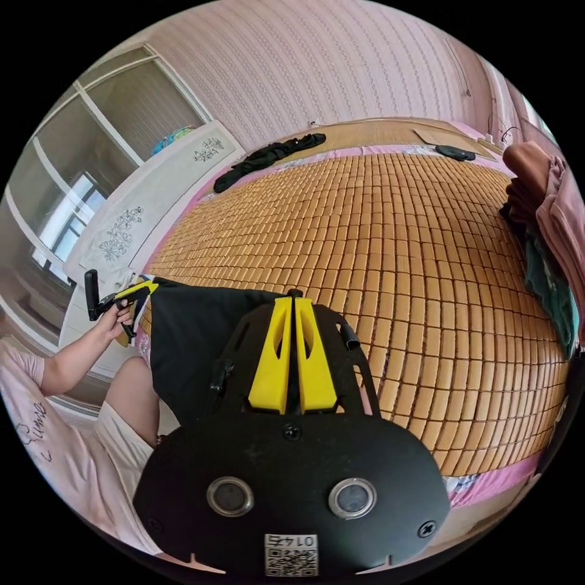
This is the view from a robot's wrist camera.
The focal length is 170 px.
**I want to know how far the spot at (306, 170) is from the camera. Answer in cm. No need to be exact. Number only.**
56

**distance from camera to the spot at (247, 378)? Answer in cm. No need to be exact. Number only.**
7

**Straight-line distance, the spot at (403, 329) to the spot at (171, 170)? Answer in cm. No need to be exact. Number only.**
169

